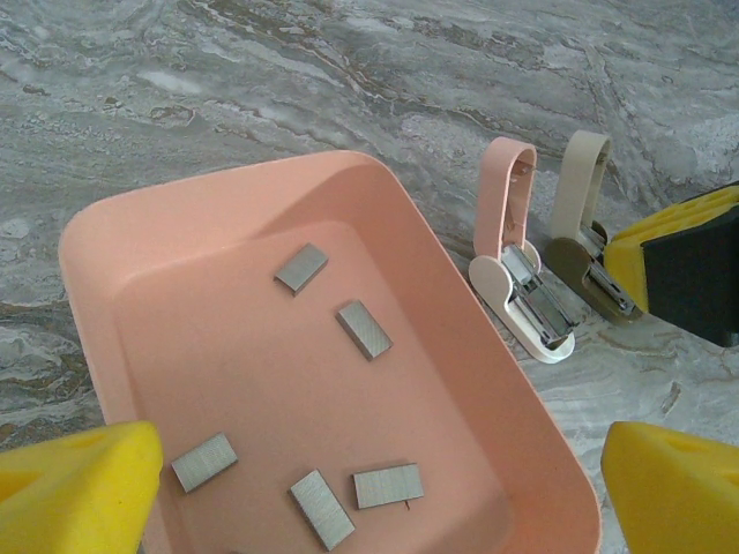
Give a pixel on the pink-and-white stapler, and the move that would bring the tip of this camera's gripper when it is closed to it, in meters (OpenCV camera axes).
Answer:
[520,253], offset (0.072, -0.047, 0.137)

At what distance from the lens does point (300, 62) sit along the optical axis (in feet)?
0.947

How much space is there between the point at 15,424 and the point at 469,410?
170 millimetres

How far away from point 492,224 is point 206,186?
0.126 meters

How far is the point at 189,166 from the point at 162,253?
0.059 meters

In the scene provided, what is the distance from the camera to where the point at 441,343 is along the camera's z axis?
7.88 inches

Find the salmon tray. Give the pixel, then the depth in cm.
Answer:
[231,185], 18.1 cm

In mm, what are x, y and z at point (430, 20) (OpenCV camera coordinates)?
(44, -205, 358)

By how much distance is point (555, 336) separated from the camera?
0.219m

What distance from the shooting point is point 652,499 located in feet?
0.253

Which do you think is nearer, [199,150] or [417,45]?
[199,150]

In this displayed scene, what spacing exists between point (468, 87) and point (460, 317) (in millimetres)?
212

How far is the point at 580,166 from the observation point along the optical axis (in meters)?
0.216

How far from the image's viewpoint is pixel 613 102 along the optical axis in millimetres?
376

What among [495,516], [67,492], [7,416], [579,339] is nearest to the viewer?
[67,492]

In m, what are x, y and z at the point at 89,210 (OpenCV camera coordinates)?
(-0.097, -0.023, 0.152)

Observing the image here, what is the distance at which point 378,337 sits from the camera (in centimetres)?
20.2

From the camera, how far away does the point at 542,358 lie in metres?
0.225

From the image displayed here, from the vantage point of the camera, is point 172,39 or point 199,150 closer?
point 199,150
